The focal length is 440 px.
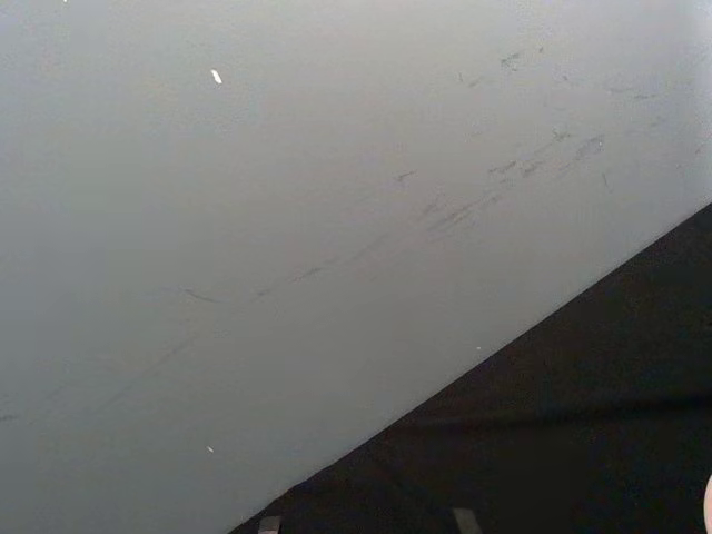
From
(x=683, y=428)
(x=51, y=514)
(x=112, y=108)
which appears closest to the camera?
(x=683, y=428)

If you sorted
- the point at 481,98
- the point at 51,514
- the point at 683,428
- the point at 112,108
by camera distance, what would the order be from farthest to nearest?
the point at 481,98, the point at 51,514, the point at 112,108, the point at 683,428

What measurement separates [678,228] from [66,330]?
1.781 ft

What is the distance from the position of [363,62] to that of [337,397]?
0.292 meters

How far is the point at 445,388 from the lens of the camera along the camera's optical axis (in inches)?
15.37

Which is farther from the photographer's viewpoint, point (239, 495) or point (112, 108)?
point (239, 495)

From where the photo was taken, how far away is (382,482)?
335mm

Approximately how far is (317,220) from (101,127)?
0.561 ft

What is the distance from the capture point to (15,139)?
292mm

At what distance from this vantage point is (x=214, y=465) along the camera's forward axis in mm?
366

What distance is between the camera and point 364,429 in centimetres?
40.7

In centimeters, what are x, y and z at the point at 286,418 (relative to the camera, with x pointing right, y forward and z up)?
(-6.2, 38.2, -13.8)

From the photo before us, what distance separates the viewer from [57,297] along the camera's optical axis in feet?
1.022

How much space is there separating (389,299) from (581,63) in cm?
30.9

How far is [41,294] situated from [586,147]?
0.508 meters

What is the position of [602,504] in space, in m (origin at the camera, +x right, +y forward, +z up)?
(0.141, 0.250, -0.141)

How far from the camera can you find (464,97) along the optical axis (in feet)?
1.315

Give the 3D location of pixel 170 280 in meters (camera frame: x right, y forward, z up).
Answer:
(-0.144, 0.336, -0.016)

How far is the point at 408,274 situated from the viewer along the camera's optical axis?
1.328 ft

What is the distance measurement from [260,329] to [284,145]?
152mm

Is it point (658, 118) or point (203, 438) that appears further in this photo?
point (658, 118)

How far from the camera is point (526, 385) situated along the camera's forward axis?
0.346m
